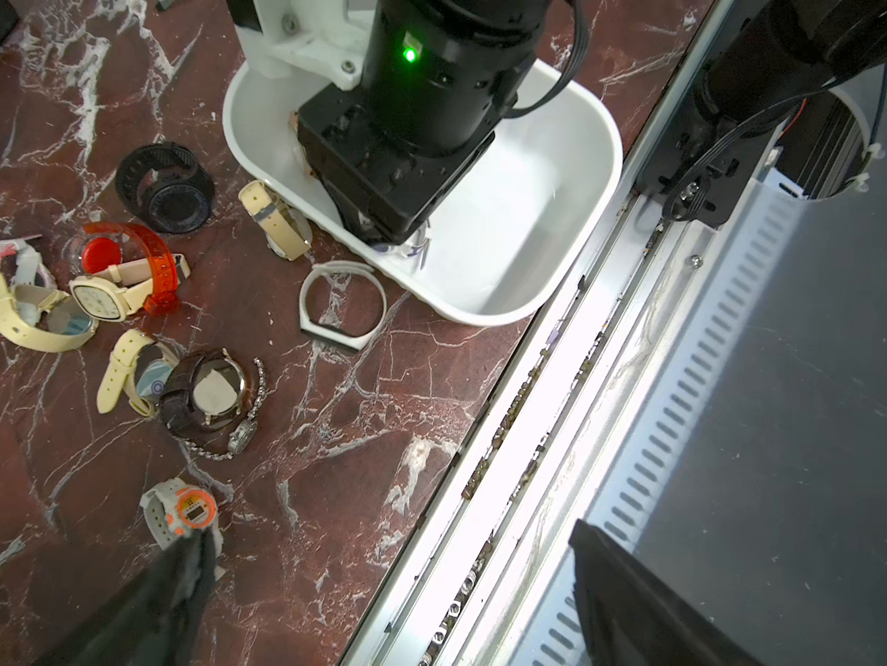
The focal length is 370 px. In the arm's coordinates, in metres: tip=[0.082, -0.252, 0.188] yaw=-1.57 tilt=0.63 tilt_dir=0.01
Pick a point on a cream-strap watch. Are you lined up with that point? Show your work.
Cream-strap watch: at (120, 376)
Where the gripper would land if lowered vertically: (393, 447)
Gap right in the image: about -0.169 m
Gap up in the image: about 0.047 m
Image right, in the arm's axes = (cos(yaw), sin(yaw)) = (cos(-1.57), sin(-1.57)) = (0.001, -1.000)
Image up, in the arm's axes = (-sin(yaw), cos(yaw)) = (1.000, 0.001)
Move = gap right * image right + gap up * image up = -0.169 * (0.001, -1.000) + 0.047 * (1.000, 0.001) = (0.047, 0.169) m
Goal = tip + move = (0.082, -0.252) + (0.047, 0.169) = (0.129, -0.083) m
Distance to move = sqrt(0.047^2 + 0.169^2) = 0.175 m
Lined up (within 0.02 m)? 0.175 >= 0.02, so no
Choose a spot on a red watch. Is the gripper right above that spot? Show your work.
Red watch: at (161, 303)
Where the gripper would land if lowered vertically: (393, 447)
Gap right in the image: about -0.169 m
Gap up in the image: about 0.098 m
Image right, in the arm's axes = (cos(yaw), sin(yaw)) = (cos(-1.57), sin(-1.57)) = (0.001, -1.000)
Image up, in the arm's axes = (-sin(yaw), cos(yaw)) = (1.000, 0.001)
Move = gap right * image right + gap up * image up = -0.169 * (0.001, -1.000) + 0.098 * (1.000, 0.001) = (0.098, 0.169) m
Goal = tip + move = (0.082, -0.252) + (0.098, 0.169) = (0.180, -0.083) m
Distance to move = sqrt(0.098^2 + 0.169^2) = 0.195 m
Lined up (within 0.02 m)? 0.195 >= 0.02, so no
